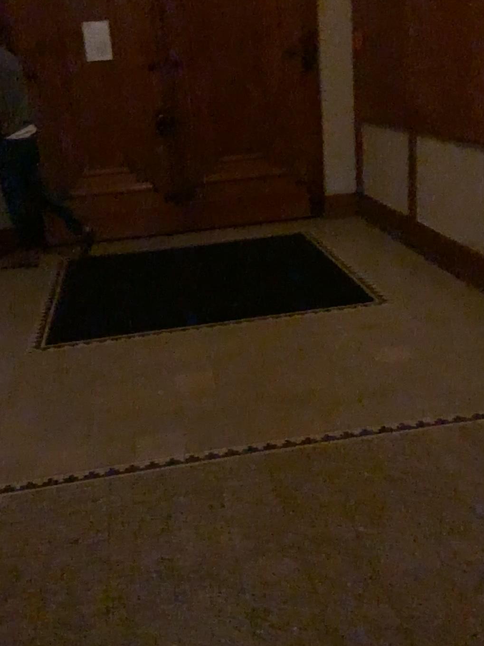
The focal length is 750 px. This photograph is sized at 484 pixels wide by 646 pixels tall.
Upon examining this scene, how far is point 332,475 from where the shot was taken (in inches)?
110

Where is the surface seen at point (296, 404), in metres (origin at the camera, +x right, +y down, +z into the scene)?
(0.24, 0.36, 3.36)

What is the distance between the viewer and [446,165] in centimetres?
482

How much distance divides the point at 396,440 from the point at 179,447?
88 cm

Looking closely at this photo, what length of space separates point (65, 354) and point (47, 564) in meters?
1.86

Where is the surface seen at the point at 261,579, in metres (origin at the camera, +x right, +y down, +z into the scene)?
(0.06, 0.77, 2.27)

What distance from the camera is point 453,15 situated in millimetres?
4417

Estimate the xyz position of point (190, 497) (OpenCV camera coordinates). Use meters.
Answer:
(-0.19, 0.63, 2.73)

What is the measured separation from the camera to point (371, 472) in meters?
2.78

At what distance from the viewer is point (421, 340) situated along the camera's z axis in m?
3.93

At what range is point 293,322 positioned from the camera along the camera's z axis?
4328 millimetres

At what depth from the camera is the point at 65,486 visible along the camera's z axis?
2868 millimetres

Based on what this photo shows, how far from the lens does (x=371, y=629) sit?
2043 mm

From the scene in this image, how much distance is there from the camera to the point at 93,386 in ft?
12.2
